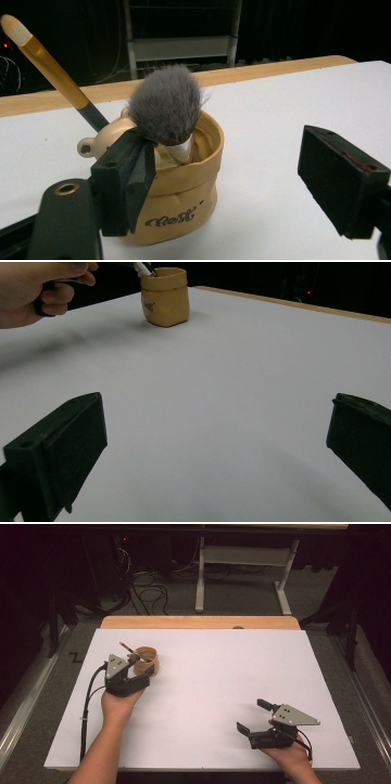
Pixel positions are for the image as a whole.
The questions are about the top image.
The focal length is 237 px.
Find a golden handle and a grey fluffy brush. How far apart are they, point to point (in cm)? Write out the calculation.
Golden handle: at (55, 69), depth ≈ 9.3 cm
Grey fluffy brush: at (166, 106), depth ≈ 7.6 cm
Offset in the image plane ≈ 5.0 cm
Depth offset = 9.3 - 7.6 = 1.7 cm
Distance = sqrt(offset in the image plane^2 + depth offset^2) = sqrt(5.0^2 + 1.7^2) = 5.3 cm
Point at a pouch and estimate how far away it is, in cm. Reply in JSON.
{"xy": [177, 183], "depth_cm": 13.7}
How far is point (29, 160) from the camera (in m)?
0.23
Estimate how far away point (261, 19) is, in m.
2.13
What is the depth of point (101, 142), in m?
0.11
